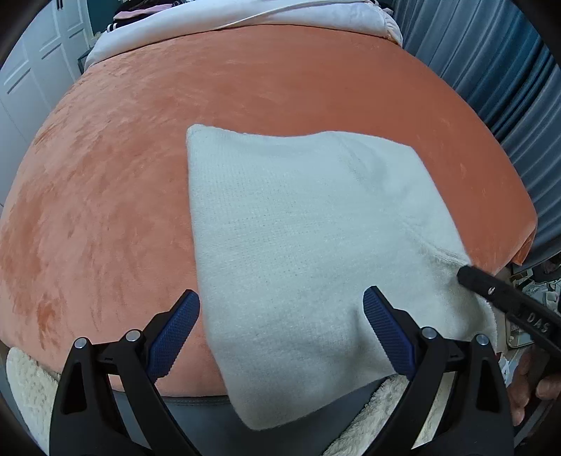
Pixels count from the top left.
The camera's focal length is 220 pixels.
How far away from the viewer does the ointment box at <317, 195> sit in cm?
no ointment box in view
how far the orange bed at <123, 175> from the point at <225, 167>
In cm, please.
about 18.8 centimeters
